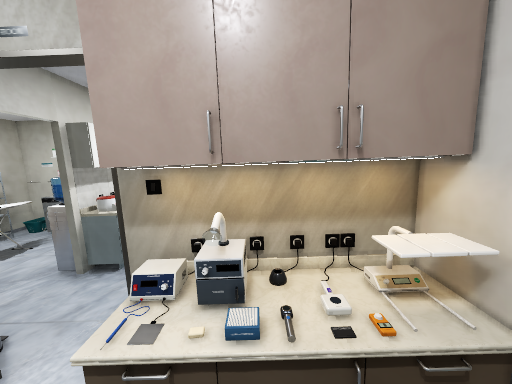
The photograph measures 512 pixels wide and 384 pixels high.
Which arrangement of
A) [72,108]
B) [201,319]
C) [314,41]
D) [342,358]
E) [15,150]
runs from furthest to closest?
[15,150] > [72,108] > [201,319] > [314,41] > [342,358]

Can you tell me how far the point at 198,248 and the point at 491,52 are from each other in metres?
1.578

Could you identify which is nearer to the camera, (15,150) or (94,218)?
(94,218)

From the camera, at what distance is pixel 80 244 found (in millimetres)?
2983

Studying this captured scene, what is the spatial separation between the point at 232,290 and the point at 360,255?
31.35 inches

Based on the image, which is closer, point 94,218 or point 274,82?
point 274,82

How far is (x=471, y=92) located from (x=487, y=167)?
31.1 cm

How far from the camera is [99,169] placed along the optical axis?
339.1 cm

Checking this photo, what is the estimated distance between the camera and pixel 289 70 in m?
0.847

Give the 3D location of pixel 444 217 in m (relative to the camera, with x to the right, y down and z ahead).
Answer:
(0.938, 0.127, 1.052)

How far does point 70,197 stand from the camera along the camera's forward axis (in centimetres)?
285.6

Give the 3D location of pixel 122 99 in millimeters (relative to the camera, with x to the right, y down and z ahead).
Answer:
(-546, -378, 865)

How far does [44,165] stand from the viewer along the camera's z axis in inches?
211.72

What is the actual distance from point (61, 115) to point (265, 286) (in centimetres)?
341.7

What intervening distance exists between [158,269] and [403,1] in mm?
1569

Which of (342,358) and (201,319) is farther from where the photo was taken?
(201,319)

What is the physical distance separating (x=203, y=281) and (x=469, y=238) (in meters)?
1.194

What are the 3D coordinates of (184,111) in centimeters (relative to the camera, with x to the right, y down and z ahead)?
(-29.5, -33.2, 87.1)

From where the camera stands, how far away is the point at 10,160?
5.094 metres

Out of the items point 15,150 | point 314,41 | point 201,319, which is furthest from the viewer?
point 15,150

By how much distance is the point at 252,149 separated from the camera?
89.3cm

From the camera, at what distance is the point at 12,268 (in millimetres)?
3268

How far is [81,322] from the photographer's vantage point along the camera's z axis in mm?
2077
